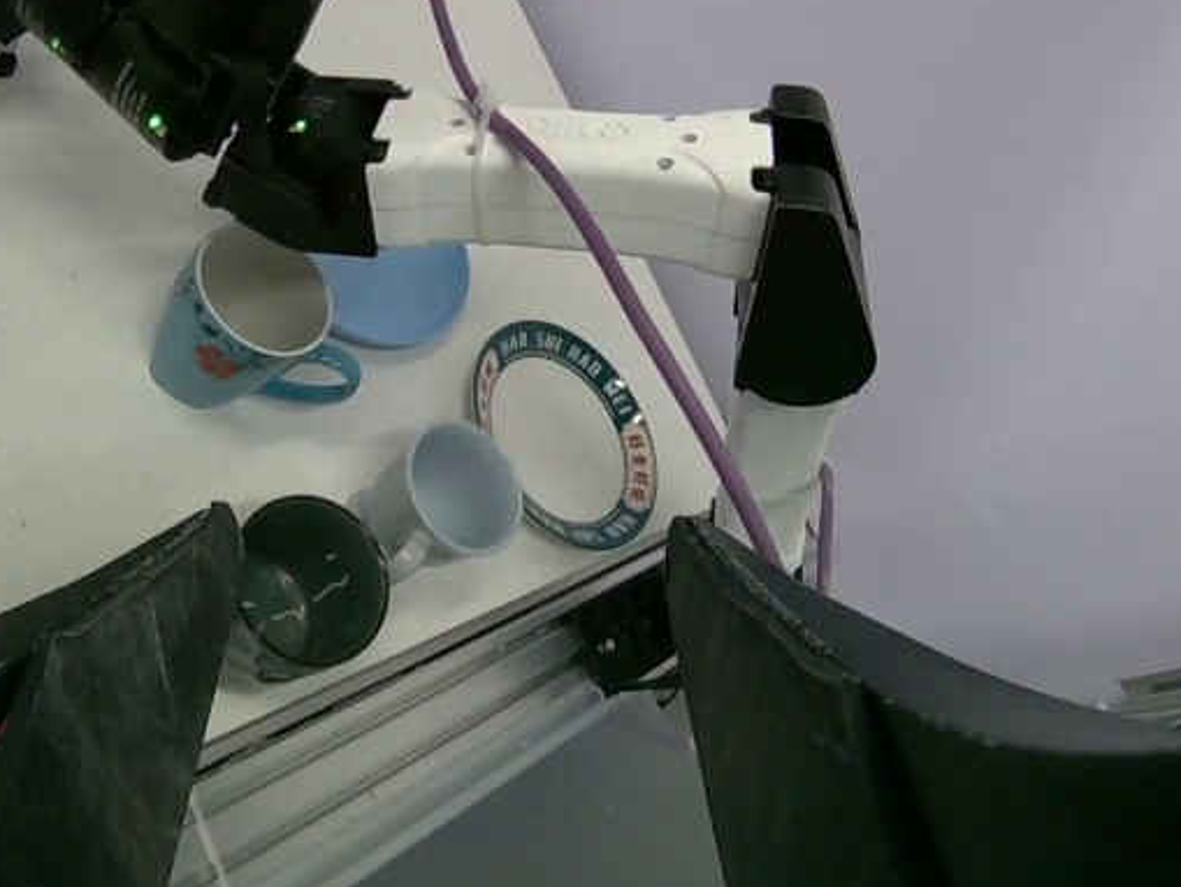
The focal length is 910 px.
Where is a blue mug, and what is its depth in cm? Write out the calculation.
Position in the image: (249, 312)
Endpoints: (163, 317), (330, 311)
Apparent size = √((330 − 163)² + (317 − 311)²) = 167 px
Real size ≈ 9.1 cm
Depth = focal length × real size ÷ apparent size = 910 × 9.1 ÷ 167 = 49.6 cm
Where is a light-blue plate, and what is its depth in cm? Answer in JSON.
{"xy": [400, 298], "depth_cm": 70.1}
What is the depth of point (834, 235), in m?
0.37
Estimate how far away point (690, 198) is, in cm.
38.2
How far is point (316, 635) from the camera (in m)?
0.50
